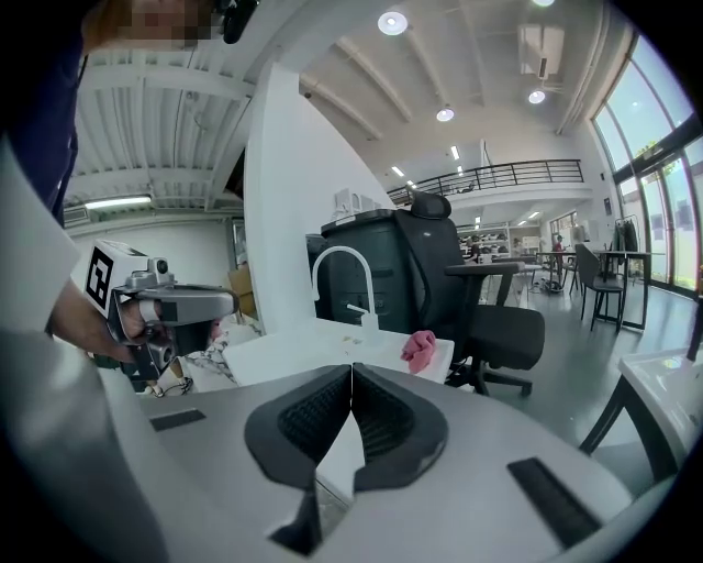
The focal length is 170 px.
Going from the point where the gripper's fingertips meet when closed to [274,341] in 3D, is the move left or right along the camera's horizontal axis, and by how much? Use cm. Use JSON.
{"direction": "left", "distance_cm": 33.5}

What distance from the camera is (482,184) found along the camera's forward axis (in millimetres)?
3871

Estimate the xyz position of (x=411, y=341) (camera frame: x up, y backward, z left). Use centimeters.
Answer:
(-16.0, -45.9, -17.2)

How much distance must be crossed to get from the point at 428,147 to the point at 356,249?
6.092 metres

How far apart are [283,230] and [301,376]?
2.714 ft

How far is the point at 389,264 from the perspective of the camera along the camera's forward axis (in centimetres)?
81.8

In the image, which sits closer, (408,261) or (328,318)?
(408,261)

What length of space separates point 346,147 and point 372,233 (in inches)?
108.89

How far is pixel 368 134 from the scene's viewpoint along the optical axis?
4.688m

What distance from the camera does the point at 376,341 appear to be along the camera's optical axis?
55.2 centimetres

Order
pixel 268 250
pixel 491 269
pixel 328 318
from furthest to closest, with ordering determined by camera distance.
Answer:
1. pixel 328 318
2. pixel 268 250
3. pixel 491 269

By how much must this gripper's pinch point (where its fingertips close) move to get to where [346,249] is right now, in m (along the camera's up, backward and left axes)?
(0.173, -0.413, 0.012)

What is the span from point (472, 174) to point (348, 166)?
14.971 ft

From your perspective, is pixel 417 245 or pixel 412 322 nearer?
pixel 417 245

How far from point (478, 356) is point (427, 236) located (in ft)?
1.921

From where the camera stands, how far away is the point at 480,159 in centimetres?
368.2

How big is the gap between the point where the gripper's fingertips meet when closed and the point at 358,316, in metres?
0.862

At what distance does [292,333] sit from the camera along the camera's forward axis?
2.441 feet

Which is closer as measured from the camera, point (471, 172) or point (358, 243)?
point (358, 243)

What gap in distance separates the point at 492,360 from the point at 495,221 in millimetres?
6364

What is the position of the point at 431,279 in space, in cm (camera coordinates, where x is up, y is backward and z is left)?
(3.2, -70.2, -35.1)

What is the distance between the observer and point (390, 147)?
15.902ft

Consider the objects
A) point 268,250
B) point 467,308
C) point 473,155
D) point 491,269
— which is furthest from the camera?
point 473,155

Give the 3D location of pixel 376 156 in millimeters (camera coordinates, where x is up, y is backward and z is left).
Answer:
(4747, -5120, -861)

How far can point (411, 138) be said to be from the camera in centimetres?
437.7

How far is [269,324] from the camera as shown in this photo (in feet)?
2.726

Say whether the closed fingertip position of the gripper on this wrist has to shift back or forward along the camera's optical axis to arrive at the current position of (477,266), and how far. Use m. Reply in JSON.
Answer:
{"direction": "forward", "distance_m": 0.293}
